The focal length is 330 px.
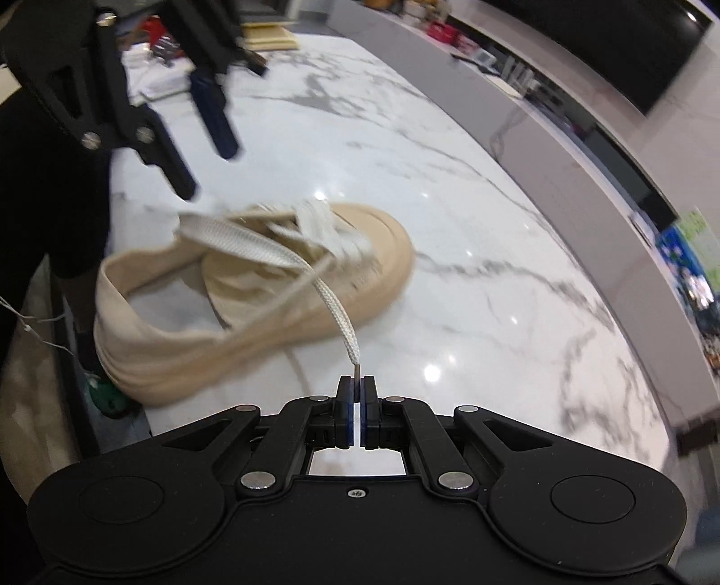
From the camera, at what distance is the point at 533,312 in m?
0.352

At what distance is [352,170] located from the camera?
0.376m

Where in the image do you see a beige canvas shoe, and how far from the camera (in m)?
(369,279), 0.230 m

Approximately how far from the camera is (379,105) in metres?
0.497

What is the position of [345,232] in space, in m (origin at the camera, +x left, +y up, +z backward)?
(0.008, 0.045, -0.215)

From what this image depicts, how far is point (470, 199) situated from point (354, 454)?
13.99 inches

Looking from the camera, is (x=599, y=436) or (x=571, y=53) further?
(x=571, y=53)

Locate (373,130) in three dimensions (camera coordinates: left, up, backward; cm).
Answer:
(-2.4, 24.9, -44.3)

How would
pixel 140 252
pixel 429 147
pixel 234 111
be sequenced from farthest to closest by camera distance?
pixel 429 147, pixel 234 111, pixel 140 252

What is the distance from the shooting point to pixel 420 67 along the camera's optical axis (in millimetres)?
1532

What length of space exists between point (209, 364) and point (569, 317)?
40.9 cm

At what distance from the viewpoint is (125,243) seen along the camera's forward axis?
0.794ft

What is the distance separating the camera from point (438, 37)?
58.77 inches

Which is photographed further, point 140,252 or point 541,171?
point 541,171

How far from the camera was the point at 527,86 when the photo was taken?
50.12 inches

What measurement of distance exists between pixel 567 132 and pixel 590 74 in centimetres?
34.4

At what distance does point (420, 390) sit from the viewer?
0.855 ft

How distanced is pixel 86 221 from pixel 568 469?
0.458 meters
